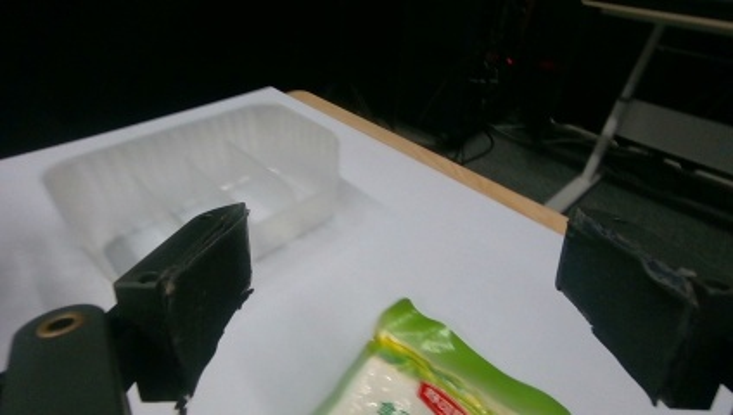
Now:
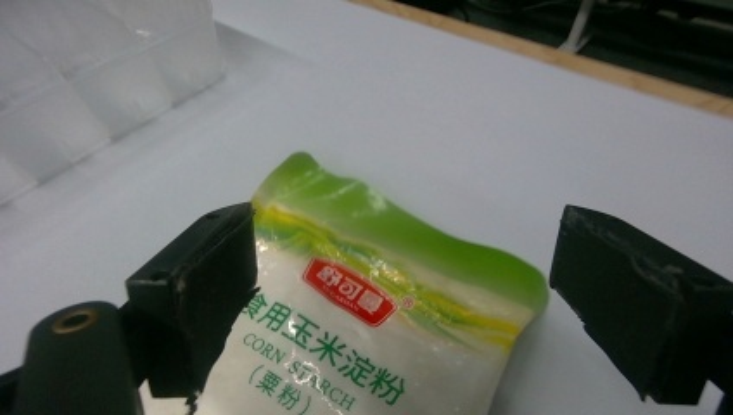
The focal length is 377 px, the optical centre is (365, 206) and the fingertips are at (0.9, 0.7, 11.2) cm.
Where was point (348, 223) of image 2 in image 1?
[439, 356]
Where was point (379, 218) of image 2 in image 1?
[458, 354]
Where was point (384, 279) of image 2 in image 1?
[466, 403]
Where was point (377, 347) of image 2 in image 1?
out of view
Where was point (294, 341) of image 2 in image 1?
out of view
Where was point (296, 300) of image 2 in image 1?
[414, 410]
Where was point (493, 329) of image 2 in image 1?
out of view
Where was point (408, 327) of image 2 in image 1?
out of view
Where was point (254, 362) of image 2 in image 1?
out of view
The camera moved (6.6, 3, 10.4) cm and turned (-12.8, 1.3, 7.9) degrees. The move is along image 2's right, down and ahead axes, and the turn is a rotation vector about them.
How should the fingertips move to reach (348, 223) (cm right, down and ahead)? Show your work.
Match in image 1: (439, 356)
Lens distortion: small
With the camera's turn undone = (439, 356) rotated by (12.8, -1.3, -7.9) degrees = (439, 255)
Shift in x = 439 − 348 = 91 px
Pixels from centre = 439 − 365 = 74 px
Depth = (focal length × move right − pixels from centre × move ahead) / shift = (377 × 6.6 − 74 × 10.4) / 91 = (2488.2 − 769.6) / 91 = 1718.6 / 91 = 18.9 cm
Right of the camera = (x − centre x) × depth / focal length = (348 − 365) × 18.9 / 377 = -0.9 cm
Down from the camera = (y − centre y) × depth / focal length = (223 − 206) × 18.9 / 377 = 0.9 cm
From the fingertips = (right, down, depth) − fingertips = (-0.9, 0.9, 18.9) − (0.9, 0.7, 11.2) = (-1.8, 0.2, 7.7) cm
Between the fingers? no
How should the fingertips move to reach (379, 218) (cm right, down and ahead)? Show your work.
Match in image 1: (458, 354)
Lens distortion: small
With the camera's turn undone = (458, 354) rotated by (12.8, -1.3, -7.9) degrees = (457, 251)
Shift in x = 457 − 379 = 78 px
Pixels from centre = 457 − 365 = 92 px
Depth = (focal length × move right − pixels from centre × move ahead) / shift = (377 × 6.6 − 92 × 10.4) / 78 = (2488.2 − 956.8) / 78 = 1531.4 / 78 = 19.6 cm
Right of the camera = (x − centre x) × depth / focal length = (379 − 365) × 19.6 / 377 = 0.7 cm
Down from the camera = (y − centre y) × depth / focal length = (218 − 206) × 19.6 / 377 = 0.6 cm
From the fingertips = (right, down, depth) − fingertips = (0.7, 0.6, 19.6) − (0.9, 0.7, 11.2) = (-0.2, -0.1, 8.4) cm
Between the fingers? no
